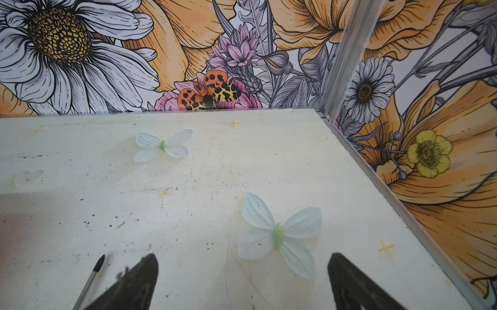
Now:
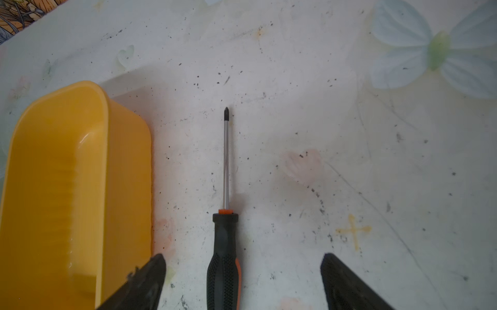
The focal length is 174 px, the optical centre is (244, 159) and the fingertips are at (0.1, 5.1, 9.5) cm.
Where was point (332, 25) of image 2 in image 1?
[217, 201]
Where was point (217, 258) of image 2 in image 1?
out of view
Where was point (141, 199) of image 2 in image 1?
out of view
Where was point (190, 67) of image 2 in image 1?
[90, 205]
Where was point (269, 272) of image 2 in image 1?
out of view
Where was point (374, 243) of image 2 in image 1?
out of view
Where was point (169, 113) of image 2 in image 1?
[32, 250]
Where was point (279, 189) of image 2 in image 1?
out of view
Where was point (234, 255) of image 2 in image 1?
out of view
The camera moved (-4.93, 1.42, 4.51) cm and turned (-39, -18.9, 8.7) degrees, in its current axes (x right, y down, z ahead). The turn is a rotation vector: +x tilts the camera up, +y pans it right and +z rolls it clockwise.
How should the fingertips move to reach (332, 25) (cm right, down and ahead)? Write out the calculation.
Same point in image 1: (217, 201)
Lens distortion: small
With the camera's turn undone = (217, 201) rotated by (39, 18.9, -8.7) degrees = (275, 75)
Disparity in x = 275 - 332 = -57 px
Pixels from centre = 275 - 244 = 31 px
Depth = (focal length * move right - pixels from centre * move ahead) / disparity = (174 * (-4.93) - 31 * 4.51) / (-57) = (-857.82 - 139.81) / (-57) = -997.63 / (-57) = 17.5 cm
Right of the camera ≈ 8.8 cm
Down from the camera ≈ -12.6 cm
Offset = (right, down, depth) - fingertips = (8.8, -12.6, 17.5) - (0.1, 5.1, 9.5) = (8.7, -17.7, 8.0) cm
Between the fingers? no
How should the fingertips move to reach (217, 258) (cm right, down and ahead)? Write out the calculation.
Same point in image 1: out of view, so can't triangulate
Depth by eye ≈ 15.2 cm
Right of the camera ≈ -2.3 cm
Down from the camera ≈ 8.1 cm
Offset = (right, down, depth) - fingertips = (-2.3, 8.1, 15.2) - (0.1, 5.1, 9.5) = (-2.4, 3.0, 5.7) cm
Between the fingers? no
